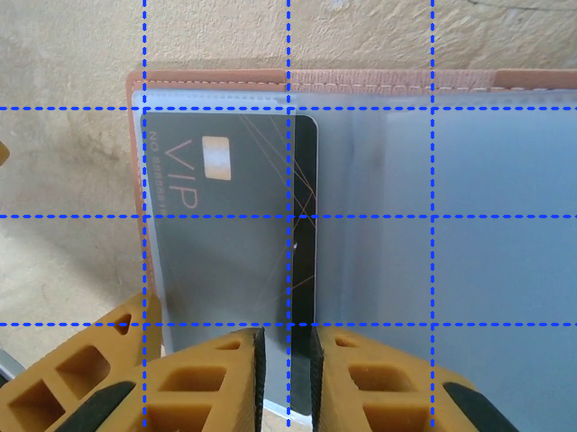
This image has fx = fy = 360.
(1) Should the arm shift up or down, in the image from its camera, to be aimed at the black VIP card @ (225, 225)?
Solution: up
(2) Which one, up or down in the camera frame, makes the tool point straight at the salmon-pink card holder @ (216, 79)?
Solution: up
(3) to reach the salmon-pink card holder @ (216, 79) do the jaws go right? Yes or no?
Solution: no
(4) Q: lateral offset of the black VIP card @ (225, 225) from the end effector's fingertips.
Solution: 1.8 centimeters to the left
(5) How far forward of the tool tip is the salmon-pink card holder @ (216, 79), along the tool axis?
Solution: 3.5 centimeters
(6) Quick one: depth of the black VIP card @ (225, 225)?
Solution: 9.8 centimeters
